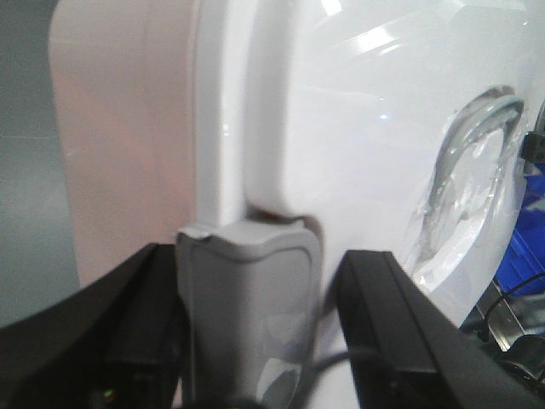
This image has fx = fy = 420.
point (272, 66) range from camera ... 8.4 cm
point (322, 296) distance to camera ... 11.2 cm
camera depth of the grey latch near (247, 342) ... 9.4 cm
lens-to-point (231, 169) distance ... 9.0 cm
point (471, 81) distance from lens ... 15.8 cm
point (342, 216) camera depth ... 11.4 cm
